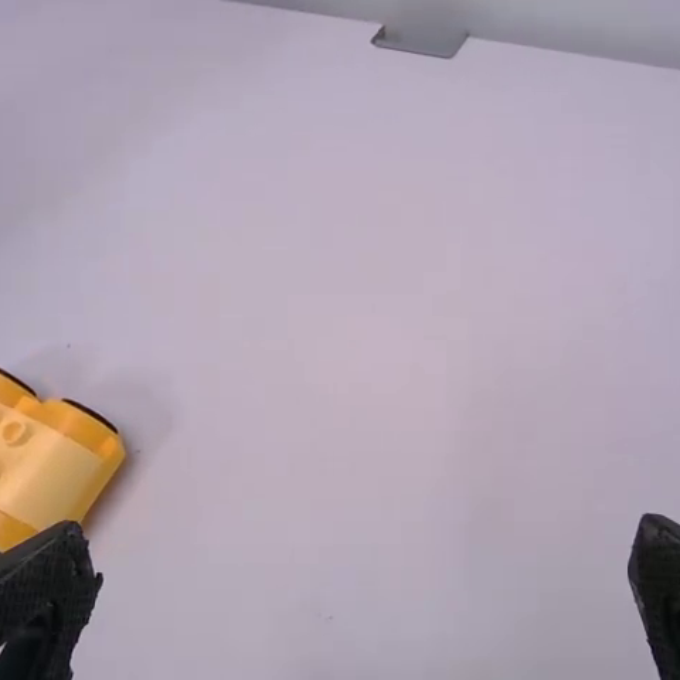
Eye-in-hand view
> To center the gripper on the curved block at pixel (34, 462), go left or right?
left
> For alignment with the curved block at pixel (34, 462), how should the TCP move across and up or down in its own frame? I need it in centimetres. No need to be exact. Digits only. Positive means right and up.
[-12, -5]
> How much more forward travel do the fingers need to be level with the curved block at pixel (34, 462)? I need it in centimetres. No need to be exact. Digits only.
9
